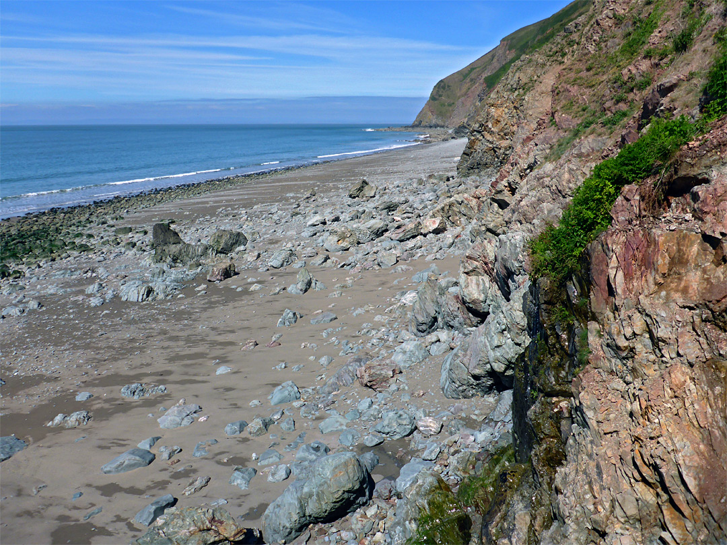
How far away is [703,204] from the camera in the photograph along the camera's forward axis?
13.0 feet

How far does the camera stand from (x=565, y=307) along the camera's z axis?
502cm

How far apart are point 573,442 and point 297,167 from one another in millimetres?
57118

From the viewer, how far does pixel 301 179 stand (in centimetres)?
4388

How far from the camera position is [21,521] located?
22.6 feet

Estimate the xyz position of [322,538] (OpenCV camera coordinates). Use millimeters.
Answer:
(-538, 3461, 5770)

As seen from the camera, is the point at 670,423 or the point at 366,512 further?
the point at 366,512

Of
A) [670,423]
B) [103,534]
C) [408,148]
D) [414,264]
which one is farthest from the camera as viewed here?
[408,148]

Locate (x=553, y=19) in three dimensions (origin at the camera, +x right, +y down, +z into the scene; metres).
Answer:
(28.71, -38.16, 67.00)

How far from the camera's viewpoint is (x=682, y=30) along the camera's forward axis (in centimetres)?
971

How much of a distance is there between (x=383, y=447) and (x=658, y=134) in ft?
19.2

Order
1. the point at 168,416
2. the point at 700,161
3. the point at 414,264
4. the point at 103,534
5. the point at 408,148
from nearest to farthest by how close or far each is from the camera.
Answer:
1. the point at 700,161
2. the point at 103,534
3. the point at 168,416
4. the point at 414,264
5. the point at 408,148

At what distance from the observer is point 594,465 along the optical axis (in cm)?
383

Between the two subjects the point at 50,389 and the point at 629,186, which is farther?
the point at 50,389

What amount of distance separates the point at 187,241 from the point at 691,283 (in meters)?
23.7

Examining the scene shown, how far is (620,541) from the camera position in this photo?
3.46 m

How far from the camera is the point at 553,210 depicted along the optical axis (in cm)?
810

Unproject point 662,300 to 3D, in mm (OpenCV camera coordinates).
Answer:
(2614, 244, 3877)

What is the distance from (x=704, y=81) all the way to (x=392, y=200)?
60.1ft

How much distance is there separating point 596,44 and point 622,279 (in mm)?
13821

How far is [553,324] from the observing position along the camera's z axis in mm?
5086

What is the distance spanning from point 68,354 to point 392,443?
10.4 m

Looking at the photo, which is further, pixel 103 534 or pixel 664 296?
pixel 103 534
